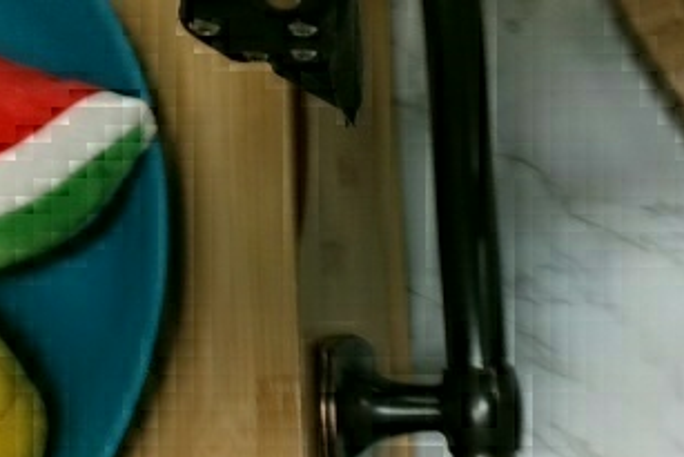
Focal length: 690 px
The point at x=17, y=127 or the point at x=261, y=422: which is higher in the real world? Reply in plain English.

The one that's higher is the point at x=17, y=127.

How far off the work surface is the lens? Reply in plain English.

The lens's height over the work surface is 319 mm.

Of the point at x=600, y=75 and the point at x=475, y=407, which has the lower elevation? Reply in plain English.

Of the point at x=600, y=75 and the point at x=475, y=407, the point at x=600, y=75 is lower.

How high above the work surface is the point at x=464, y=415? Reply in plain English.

Relative to the work surface, the height of the point at x=464, y=415 is 92 mm.

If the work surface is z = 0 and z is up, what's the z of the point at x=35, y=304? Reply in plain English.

Relative to the work surface, the height of the point at x=35, y=304 is 137 mm.

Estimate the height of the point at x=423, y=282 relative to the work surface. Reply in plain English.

Measured up from the work surface, the point at x=423, y=282 is at 0 mm.

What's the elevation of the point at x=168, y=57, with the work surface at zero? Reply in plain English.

The point at x=168, y=57 is 132 mm above the work surface.

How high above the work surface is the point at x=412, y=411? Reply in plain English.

Measured up from the work surface, the point at x=412, y=411 is at 91 mm.

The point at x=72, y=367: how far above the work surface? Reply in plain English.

Measured up from the work surface, the point at x=72, y=367 is at 137 mm.

